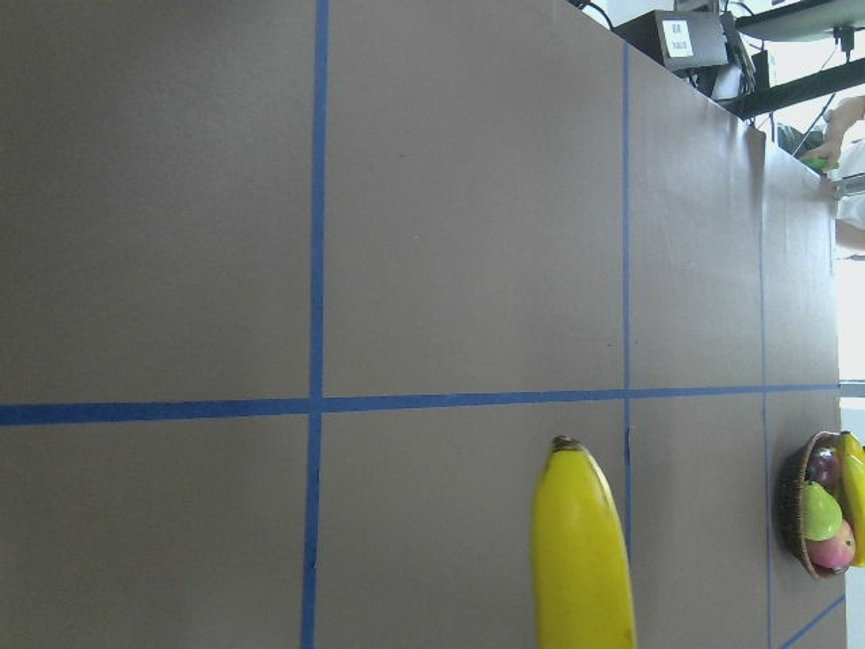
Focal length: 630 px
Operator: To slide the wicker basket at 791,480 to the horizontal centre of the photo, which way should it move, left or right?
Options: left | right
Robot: left
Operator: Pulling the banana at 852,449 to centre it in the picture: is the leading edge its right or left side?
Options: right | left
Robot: left
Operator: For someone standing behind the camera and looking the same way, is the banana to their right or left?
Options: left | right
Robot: right
